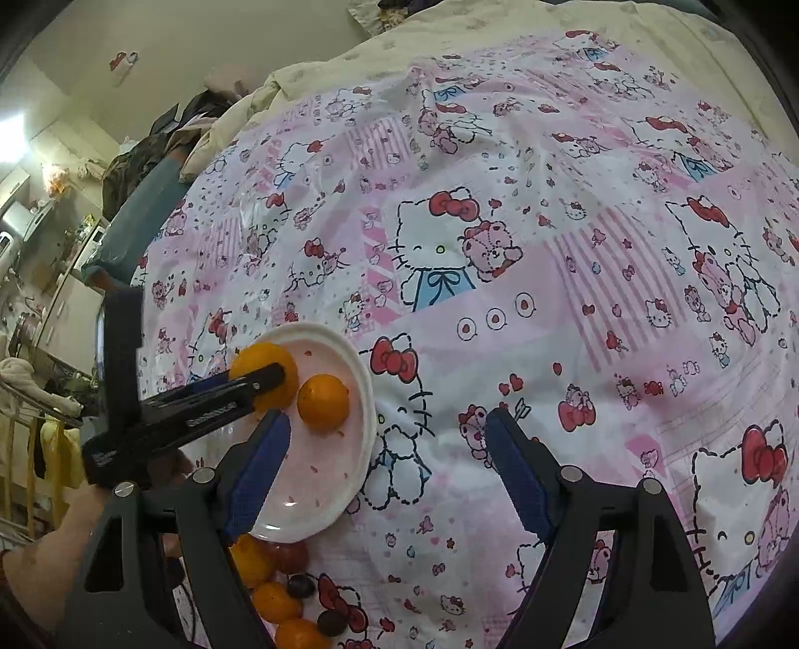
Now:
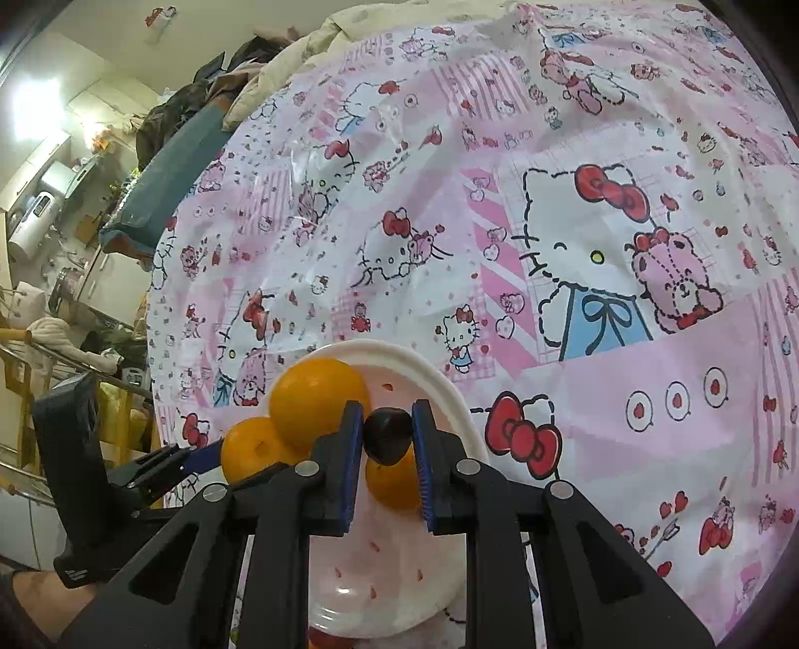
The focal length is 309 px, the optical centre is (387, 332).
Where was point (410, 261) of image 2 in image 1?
[324, 273]
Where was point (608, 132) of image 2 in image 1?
[462, 164]
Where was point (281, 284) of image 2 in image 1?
[237, 302]
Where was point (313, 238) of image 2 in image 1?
[258, 268]
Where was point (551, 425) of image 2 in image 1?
[409, 348]
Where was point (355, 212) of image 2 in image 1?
[287, 245]
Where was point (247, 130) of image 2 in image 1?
[203, 183]
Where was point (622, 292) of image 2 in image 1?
[455, 266]
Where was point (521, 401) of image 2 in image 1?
[390, 339]
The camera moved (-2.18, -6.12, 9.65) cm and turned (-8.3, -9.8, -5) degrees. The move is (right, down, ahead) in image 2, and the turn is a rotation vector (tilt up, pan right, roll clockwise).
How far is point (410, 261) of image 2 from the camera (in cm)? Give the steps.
Match in image 1: (324, 273)
Lens distortion: small
With the camera's turn undone = (324, 273) rotated by (8.3, 9.8, 5) degrees = (384, 223)
Parallax in y = 223 − 261 = -38 px
Pixels from centre = 223 − 332 = -109 px
Depth = (focal length × move down − pixels from centre × move ahead) / parallax = (309 × (-6.12) − (-109) × 9.65) / (-38) = (-1891.08 − (-1051.85)) / (-38) = -839.23 / (-38) = 22.1 cm
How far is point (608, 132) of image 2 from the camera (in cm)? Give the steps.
Match in image 1: (462, 164)
Lens distortion: too large to triangulate
Depth ≈ 14.4 cm
